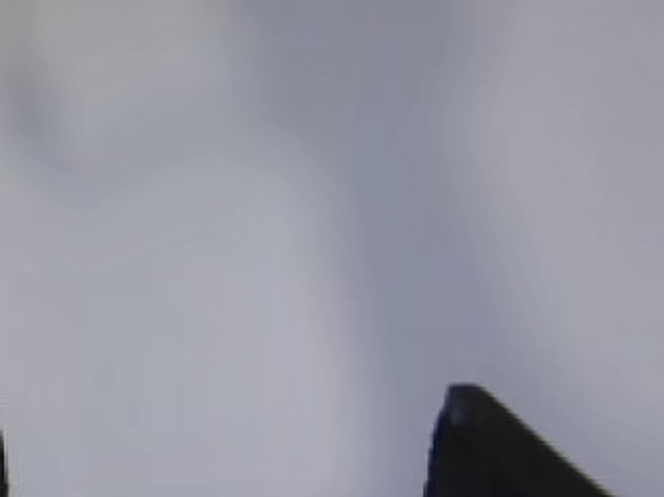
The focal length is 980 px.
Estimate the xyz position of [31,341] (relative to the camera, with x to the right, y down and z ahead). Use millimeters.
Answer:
(-101, 32, 325)

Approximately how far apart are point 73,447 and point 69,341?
0.04 metres

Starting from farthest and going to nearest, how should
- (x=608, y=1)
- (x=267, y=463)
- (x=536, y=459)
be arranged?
(x=267, y=463) > (x=608, y=1) > (x=536, y=459)

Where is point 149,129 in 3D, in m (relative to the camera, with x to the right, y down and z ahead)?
(-0.059, -0.038, 0.311)

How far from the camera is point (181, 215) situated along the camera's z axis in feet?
1.04

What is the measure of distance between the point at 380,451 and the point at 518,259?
0.257 ft

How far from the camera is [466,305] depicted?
1.064 feet

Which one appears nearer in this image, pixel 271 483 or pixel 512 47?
pixel 512 47

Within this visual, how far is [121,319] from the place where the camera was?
324mm

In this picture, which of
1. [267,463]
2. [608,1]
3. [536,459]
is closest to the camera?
[536,459]

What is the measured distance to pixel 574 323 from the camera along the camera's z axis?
1.070 feet

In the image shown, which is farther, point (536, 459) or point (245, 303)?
point (245, 303)

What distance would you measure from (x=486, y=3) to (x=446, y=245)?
0.08m

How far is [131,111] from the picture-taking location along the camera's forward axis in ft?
1.02

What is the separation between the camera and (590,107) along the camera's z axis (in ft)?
1.02

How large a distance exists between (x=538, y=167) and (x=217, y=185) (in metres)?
0.10

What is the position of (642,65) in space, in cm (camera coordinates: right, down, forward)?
(9.3, -5.6, 31.0)

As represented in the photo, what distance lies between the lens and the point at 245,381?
0.33 metres

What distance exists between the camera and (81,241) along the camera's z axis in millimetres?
319

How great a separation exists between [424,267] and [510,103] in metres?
0.06

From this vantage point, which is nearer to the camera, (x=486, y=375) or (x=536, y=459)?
(x=536, y=459)

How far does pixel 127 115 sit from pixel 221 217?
0.148 feet

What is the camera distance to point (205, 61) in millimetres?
307
